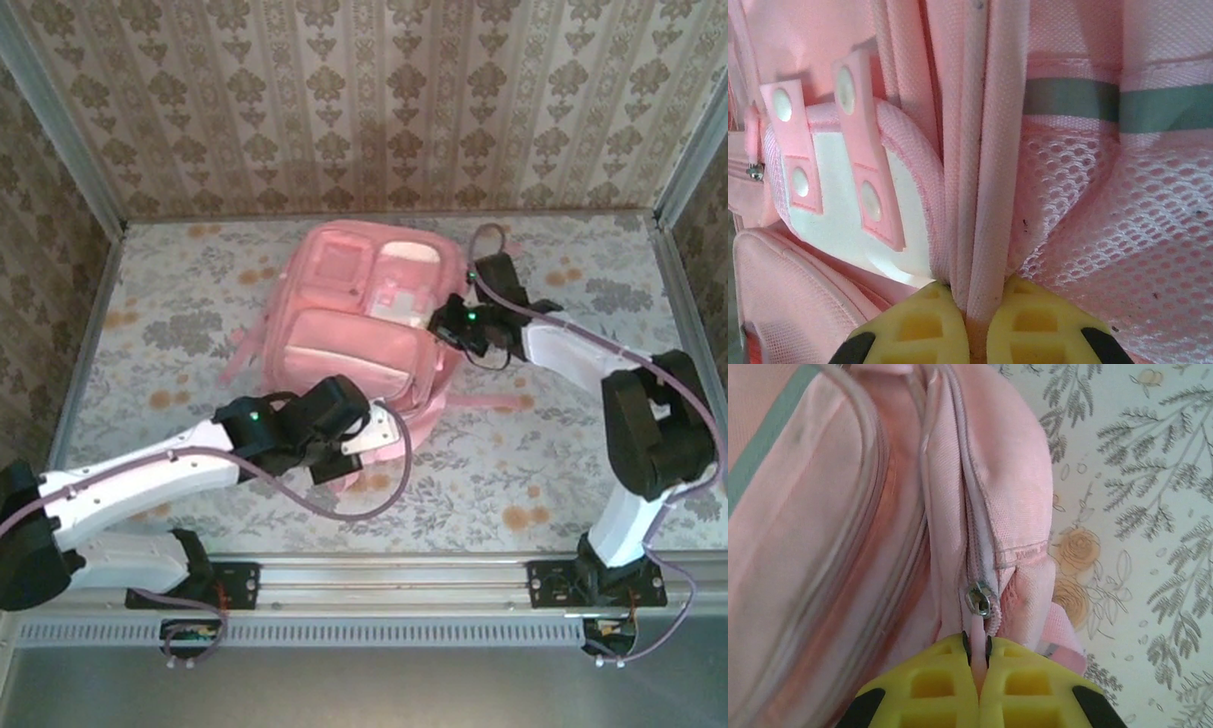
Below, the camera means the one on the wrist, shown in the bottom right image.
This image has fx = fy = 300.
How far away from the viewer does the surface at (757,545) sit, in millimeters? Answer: 157 mm.
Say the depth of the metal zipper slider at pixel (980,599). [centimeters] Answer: 10.7 cm.
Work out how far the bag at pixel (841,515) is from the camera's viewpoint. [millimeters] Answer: 150 mm.
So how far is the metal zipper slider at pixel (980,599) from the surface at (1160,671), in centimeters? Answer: 15.6 cm.
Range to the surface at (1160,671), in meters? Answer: 0.188 m.
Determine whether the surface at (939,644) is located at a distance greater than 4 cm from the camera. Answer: Yes.
